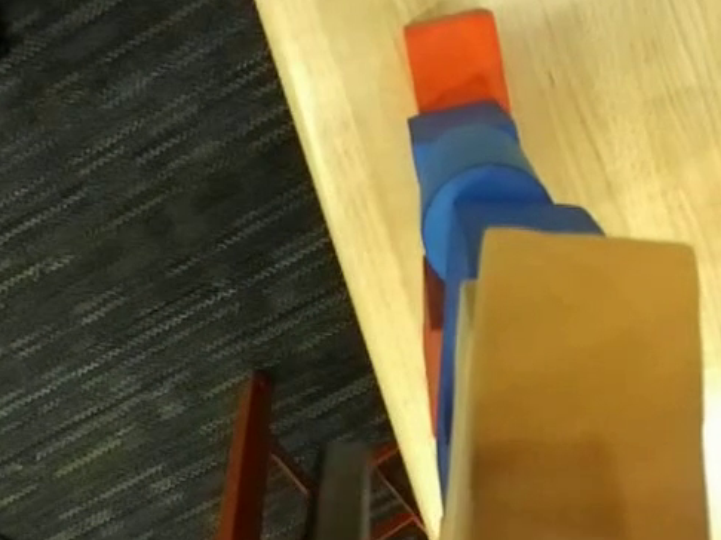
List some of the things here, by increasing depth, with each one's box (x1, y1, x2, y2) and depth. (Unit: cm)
- blue block: [435, 200, 602, 497], 27.6 cm
- blue block: [408, 101, 550, 271], 33.1 cm
- red block: [404, 9, 512, 113], 43.2 cm

